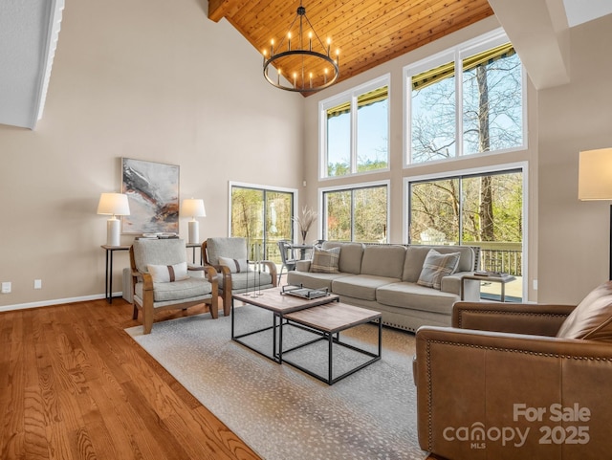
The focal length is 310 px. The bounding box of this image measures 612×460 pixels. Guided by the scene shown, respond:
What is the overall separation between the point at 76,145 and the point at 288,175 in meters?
4.21

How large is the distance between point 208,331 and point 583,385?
3098mm

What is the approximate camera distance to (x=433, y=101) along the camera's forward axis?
570 cm

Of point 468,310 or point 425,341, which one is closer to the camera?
point 425,341

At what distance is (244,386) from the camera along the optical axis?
2207 mm

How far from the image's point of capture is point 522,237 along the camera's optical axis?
462cm

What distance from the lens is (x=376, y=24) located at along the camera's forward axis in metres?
5.77

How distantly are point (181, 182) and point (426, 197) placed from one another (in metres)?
4.53

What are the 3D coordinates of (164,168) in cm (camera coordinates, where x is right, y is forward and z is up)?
(-248, 546, 107)

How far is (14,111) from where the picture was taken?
3701mm

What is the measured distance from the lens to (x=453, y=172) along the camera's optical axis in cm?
531

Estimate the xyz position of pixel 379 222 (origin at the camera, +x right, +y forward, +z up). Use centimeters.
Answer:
(152, 647, 16)

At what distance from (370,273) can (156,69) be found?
5.03m

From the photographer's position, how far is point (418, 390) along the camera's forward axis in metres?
1.49

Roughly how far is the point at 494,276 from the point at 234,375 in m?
2.53

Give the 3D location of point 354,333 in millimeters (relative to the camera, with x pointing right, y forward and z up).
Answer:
(519, 3340, -1109)

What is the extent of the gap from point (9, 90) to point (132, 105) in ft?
7.11

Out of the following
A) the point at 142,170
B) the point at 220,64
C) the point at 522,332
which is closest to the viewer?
the point at 522,332

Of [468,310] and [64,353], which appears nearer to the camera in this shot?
[468,310]

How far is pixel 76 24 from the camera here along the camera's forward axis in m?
4.68

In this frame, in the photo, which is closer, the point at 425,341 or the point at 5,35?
the point at 425,341

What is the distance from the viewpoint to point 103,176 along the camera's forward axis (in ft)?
16.1

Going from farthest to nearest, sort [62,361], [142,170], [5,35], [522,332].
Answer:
[142,170]
[62,361]
[5,35]
[522,332]
